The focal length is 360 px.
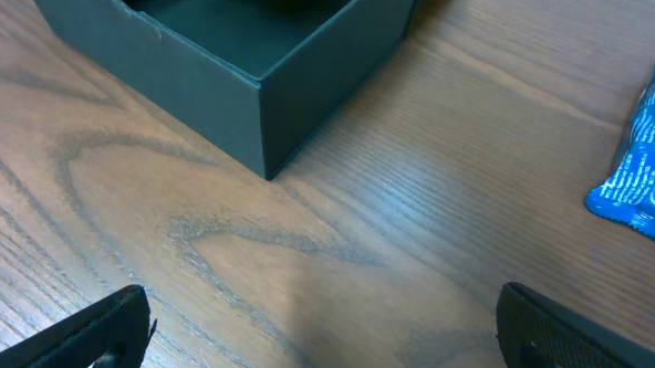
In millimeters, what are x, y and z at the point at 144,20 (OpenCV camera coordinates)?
(-89, -80, 171)

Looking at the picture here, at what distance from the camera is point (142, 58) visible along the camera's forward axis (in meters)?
0.200

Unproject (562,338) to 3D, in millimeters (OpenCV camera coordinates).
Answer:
(45, 30, 70)

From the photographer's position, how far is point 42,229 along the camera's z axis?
0.187 metres

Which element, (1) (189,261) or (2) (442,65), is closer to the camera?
(1) (189,261)

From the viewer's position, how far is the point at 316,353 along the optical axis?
172 mm

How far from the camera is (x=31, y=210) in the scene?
192mm

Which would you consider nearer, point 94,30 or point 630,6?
point 94,30

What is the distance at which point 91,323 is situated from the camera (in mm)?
73

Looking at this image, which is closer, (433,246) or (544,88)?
(433,246)

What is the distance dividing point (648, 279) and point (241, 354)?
231 millimetres

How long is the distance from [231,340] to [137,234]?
77 millimetres

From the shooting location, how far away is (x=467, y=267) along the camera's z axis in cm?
20.2

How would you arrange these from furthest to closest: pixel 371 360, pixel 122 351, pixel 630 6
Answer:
1. pixel 630 6
2. pixel 371 360
3. pixel 122 351

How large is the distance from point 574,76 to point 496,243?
0.183 meters

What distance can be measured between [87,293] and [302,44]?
6.32 inches

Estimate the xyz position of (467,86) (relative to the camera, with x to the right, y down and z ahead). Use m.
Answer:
(0.107, -0.075, 0.278)

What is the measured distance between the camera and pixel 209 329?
17.2 centimetres

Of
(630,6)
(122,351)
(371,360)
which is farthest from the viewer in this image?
(630,6)

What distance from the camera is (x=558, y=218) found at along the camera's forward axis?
225mm

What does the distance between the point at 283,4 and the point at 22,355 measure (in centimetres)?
30.4

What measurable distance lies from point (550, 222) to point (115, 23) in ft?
0.912

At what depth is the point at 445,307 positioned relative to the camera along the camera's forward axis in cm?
18.9
